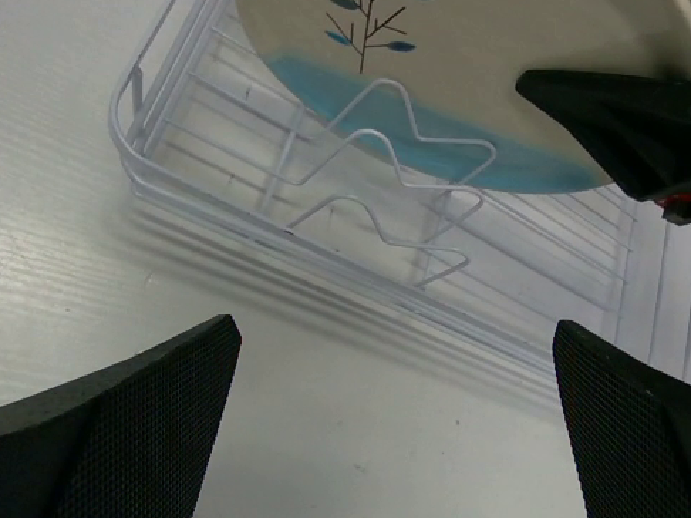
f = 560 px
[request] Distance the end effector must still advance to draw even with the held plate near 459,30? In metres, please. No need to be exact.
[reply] 0.13 metres
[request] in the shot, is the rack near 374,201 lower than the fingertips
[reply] nope
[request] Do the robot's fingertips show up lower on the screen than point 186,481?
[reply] nope
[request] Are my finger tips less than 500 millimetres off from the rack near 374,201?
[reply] yep
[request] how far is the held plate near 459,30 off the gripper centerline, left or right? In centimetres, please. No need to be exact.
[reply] 2 centimetres to the right
